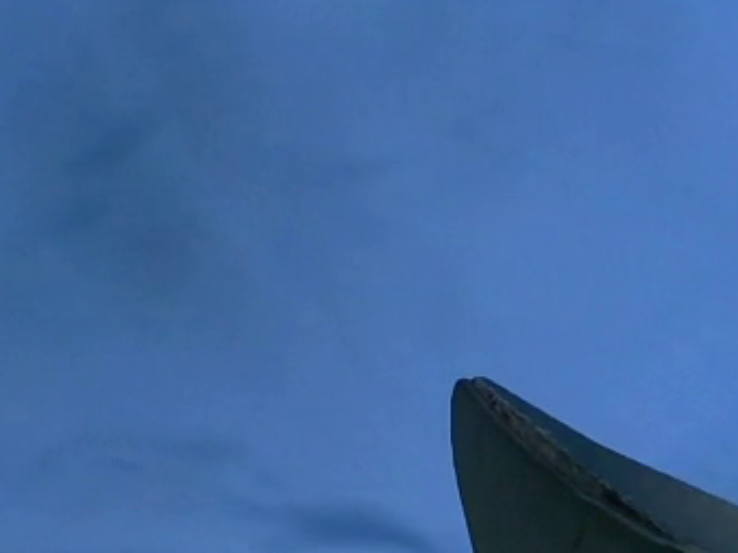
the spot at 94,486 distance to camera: 29 cm
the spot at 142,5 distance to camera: 24 cm
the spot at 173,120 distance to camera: 25 cm
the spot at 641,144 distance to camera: 31 cm
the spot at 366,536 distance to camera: 33 cm
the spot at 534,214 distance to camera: 30 cm
